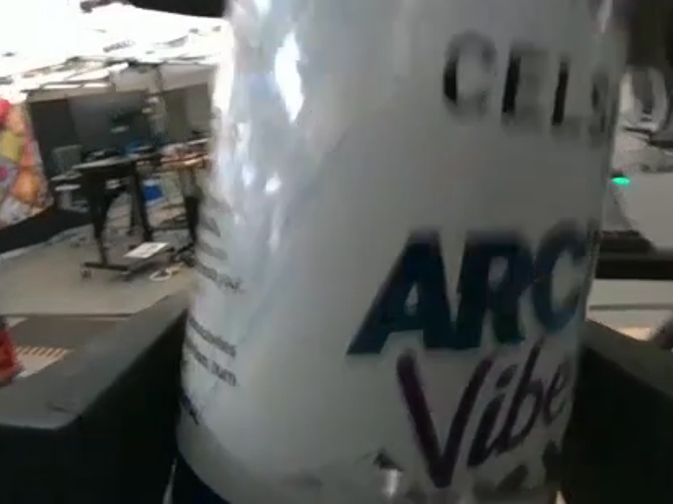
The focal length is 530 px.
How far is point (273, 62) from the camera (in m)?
0.064
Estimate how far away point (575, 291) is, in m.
0.067
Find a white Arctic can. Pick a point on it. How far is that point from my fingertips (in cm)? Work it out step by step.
Where the fingertips would meet: pixel (352, 307), depth ~ 11.0 cm
White Arctic can: pixel (420, 74), depth ~ 5.9 cm
Ahead = object depth - fingertip depth = 5.9 - 11.0 = -5.1 cm
Right of the fingertips ~ 0.3 cm
Down from the fingertips ~ -3.5 cm
Distance = sqrt(ahead**2 + right**2 + down**2) = sqrt((-5.1)**2 + 0.3**2 + (-3.5)**2) = 6.2 cm
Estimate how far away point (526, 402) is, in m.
0.067
